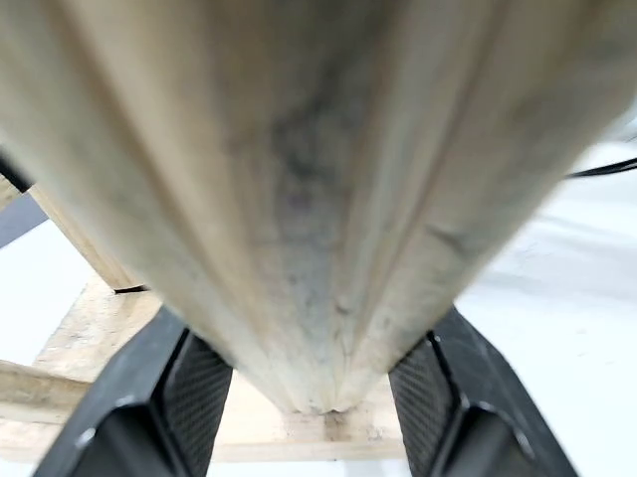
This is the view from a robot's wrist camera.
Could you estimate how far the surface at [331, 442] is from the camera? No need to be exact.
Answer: 13 cm.
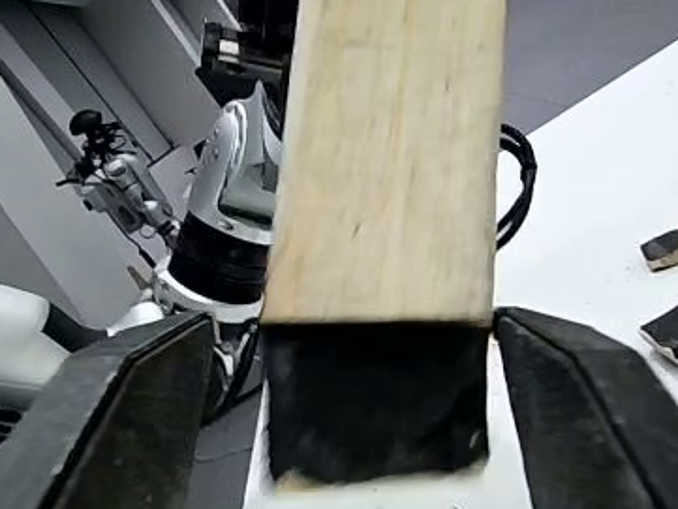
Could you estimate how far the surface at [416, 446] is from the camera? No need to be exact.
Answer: 10 cm.
